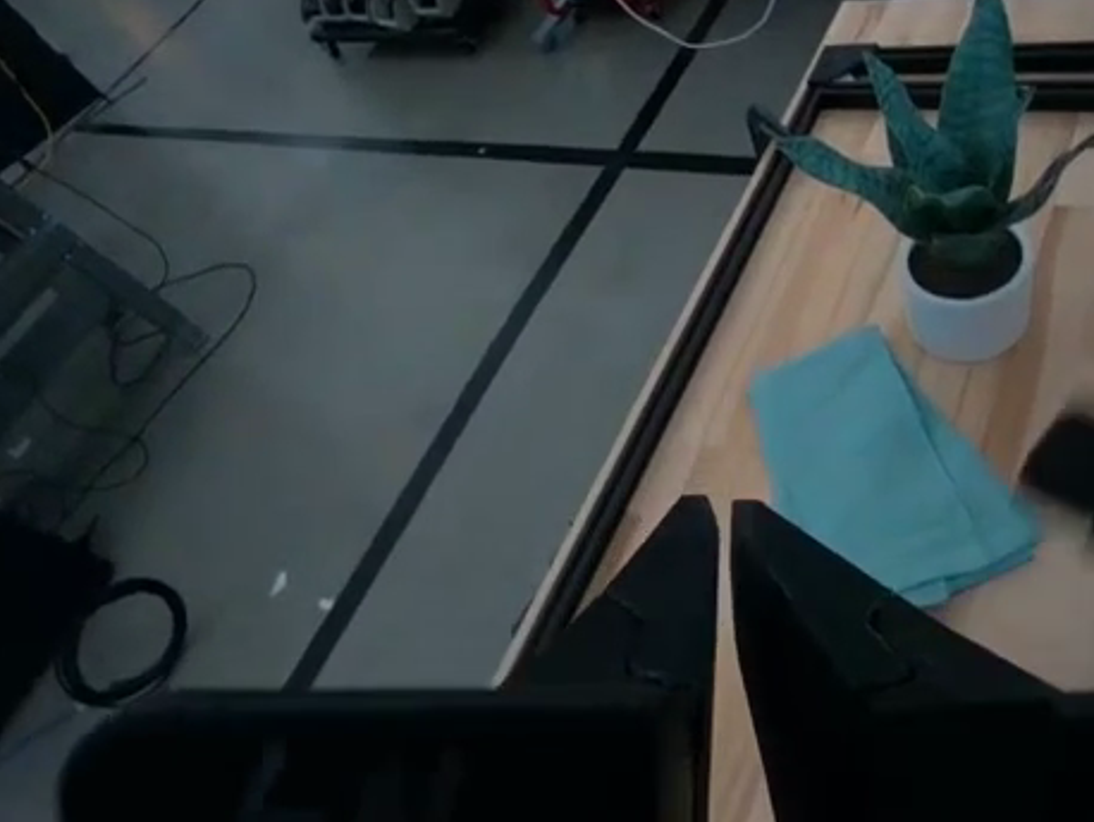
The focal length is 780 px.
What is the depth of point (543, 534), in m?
1.680
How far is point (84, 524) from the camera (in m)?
2.193
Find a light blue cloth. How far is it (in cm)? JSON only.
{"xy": [892, 491], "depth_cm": 56.5}
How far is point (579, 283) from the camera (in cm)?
207.6
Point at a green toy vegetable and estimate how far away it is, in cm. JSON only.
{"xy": [944, 199], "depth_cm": 47.4}
